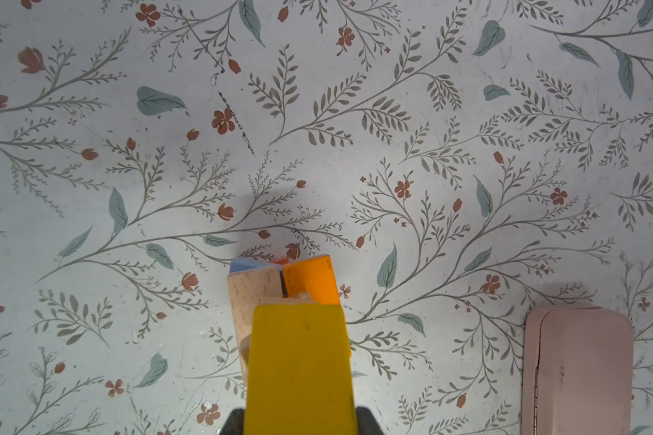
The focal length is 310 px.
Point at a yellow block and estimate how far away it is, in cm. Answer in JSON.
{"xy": [300, 420], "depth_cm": 8.1}
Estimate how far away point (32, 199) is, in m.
0.208
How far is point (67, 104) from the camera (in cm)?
20.8
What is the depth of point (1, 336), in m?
0.210
